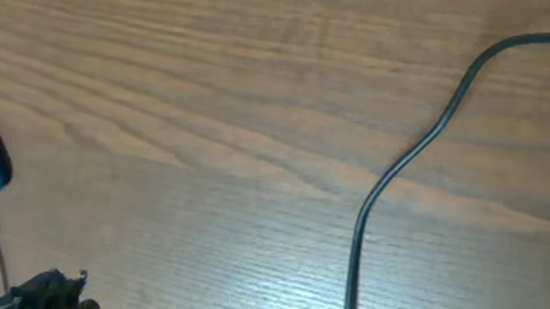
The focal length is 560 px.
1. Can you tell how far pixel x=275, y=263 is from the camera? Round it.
14 in
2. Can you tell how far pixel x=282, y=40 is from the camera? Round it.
14 in
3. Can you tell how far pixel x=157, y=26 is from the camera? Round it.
15 in
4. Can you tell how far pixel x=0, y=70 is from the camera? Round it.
17 in
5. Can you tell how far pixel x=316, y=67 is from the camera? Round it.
13 in
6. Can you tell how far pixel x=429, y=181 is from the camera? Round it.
12 in
